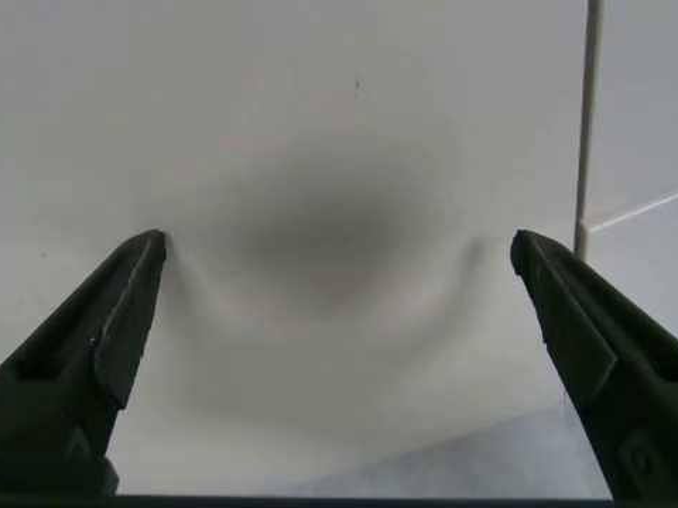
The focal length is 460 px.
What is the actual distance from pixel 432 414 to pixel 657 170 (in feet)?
0.723

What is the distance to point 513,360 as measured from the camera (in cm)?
27.2

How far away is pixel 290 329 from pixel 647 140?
0.133 meters

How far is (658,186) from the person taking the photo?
0.534 ft

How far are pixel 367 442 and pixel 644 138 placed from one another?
27.6 centimetres

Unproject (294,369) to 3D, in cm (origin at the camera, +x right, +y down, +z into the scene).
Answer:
(-2.1, 5.3, 21.0)

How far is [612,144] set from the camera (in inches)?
5.49

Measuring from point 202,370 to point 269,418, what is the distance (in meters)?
0.079

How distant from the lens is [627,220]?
0.175 metres

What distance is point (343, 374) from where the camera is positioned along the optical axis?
0.751 ft

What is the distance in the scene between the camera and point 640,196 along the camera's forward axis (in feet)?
0.541

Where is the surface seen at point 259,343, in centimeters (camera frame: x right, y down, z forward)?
(-3.3, 3.6, 18.4)

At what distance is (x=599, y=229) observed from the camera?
17.5 cm

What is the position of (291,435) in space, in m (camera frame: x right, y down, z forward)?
(-0.030, 0.114, 0.288)

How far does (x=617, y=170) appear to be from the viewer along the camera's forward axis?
0.150m

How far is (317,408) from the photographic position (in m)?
0.260

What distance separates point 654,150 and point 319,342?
0.440 ft
